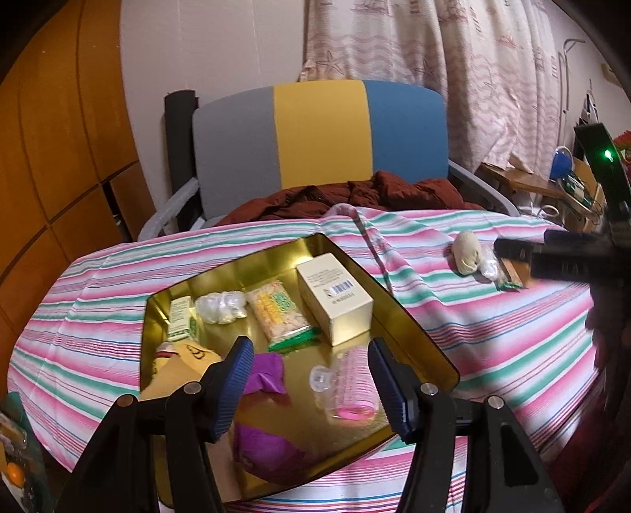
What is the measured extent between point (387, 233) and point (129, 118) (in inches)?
60.76

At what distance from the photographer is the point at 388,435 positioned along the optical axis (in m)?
0.18

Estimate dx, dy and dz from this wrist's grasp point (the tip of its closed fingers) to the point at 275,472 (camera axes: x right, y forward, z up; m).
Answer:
(-0.026, 0.006, -0.113)

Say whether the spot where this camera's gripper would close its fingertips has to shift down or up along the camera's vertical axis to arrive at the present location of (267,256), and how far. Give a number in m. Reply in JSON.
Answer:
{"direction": "up", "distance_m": 0.062}

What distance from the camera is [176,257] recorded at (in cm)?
44.9

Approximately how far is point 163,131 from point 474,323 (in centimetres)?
155.3

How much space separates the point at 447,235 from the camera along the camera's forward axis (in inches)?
16.20

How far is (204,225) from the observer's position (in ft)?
3.27

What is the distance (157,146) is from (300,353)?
1.45m

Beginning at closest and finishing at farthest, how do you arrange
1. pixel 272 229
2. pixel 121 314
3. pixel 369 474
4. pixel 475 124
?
pixel 369 474 → pixel 121 314 → pixel 272 229 → pixel 475 124

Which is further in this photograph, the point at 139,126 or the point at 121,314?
the point at 139,126

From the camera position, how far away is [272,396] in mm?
227

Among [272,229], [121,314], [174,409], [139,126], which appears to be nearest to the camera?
[174,409]

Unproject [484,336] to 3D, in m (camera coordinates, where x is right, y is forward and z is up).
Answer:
(0.228, 0.251, -0.080)

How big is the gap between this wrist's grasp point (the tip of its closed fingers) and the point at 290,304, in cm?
16.8

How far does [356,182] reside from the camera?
2.831 ft

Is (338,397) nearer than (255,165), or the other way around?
(338,397)

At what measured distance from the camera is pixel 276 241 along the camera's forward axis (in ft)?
1.46

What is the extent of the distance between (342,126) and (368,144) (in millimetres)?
126

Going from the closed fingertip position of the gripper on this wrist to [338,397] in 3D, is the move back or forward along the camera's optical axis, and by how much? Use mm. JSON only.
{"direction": "forward", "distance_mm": 54}

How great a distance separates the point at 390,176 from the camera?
0.77 m

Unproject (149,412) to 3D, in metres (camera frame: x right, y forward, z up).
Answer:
(-0.057, 0.062, -0.049)

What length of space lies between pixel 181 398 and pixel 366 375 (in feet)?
0.53

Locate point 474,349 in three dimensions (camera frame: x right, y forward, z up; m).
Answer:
(0.200, 0.236, -0.090)

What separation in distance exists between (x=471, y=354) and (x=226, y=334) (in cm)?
30.6

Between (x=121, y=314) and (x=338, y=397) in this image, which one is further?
(x=121, y=314)

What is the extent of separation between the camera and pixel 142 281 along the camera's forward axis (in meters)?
0.40
